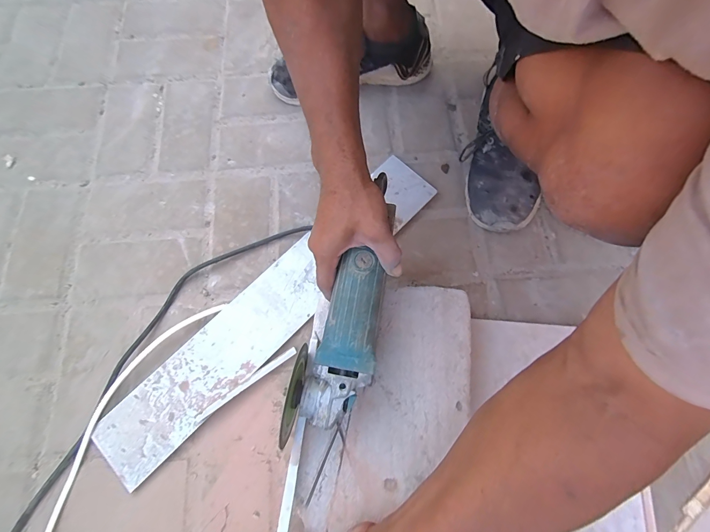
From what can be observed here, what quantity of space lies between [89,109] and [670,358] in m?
0.844

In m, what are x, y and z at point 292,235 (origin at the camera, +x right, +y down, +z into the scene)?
(-0.100, -0.048, 0.536)

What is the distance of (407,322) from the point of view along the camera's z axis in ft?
1.374

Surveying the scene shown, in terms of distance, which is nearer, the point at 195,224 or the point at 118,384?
the point at 118,384

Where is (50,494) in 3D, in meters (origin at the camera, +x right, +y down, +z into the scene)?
(-0.388, 0.291, 0.427)

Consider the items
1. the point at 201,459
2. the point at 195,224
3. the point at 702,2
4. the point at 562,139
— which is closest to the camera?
the point at 702,2

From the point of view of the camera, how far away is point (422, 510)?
11.01 inches

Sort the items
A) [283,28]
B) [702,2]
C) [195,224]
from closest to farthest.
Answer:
[702,2] < [283,28] < [195,224]

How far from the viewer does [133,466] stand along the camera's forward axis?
17.11 inches

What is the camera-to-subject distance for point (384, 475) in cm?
37.1

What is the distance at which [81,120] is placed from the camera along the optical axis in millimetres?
603

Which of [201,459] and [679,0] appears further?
[201,459]

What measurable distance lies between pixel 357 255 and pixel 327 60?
7.30 inches

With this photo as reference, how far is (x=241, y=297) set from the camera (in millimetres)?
498

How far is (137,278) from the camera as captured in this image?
1.704 ft

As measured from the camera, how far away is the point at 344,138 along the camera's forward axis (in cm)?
32.6

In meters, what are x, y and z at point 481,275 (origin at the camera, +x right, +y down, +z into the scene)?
(0.194, 0.014, 0.515)

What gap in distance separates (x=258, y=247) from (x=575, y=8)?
467 millimetres

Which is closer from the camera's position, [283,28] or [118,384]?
[283,28]

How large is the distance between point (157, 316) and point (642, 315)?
0.551m

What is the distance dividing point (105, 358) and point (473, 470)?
1.646ft

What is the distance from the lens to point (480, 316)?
494mm

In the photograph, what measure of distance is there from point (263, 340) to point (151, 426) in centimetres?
18.0
